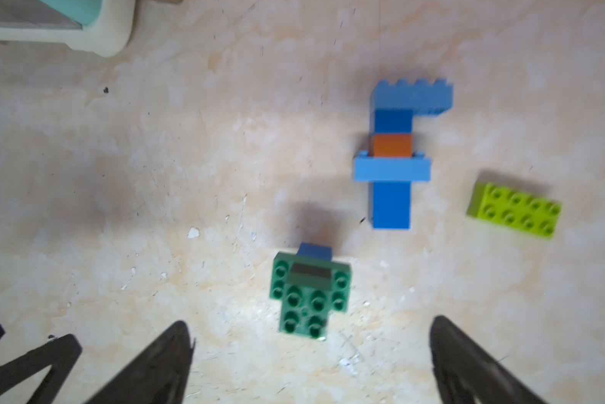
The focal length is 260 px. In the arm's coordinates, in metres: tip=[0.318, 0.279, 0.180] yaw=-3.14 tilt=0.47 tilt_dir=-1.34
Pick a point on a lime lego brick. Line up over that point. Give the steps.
Lime lego brick: pixel (522, 211)
Where the gripper would land: (329, 238)
Offset right in the image ≈ 0.168 m
Offset up in the image ≈ 0.031 m
Image right, in the arm's axes = (cos(yaw), sin(yaw)) = (cos(-3.14), sin(-3.14)) = (-1.000, -0.002)
Image up, in the arm's axes = (-sin(yaw), cos(yaw)) = (0.002, -1.000)
Move = offset right · image right + offset up · image up = 0.168 · (-1.000, -0.002) + 0.031 · (0.002, -1.000) = (-0.168, -0.031) m
Goal = tip + move = (0.318, 0.279) + (-0.168, -0.031) = (0.150, 0.248) m
Distance to move = √((-0.168)² + (-0.031)²) = 0.171 m
Already lined up (within 0.02 m)? 0.171 ≥ 0.02, so no
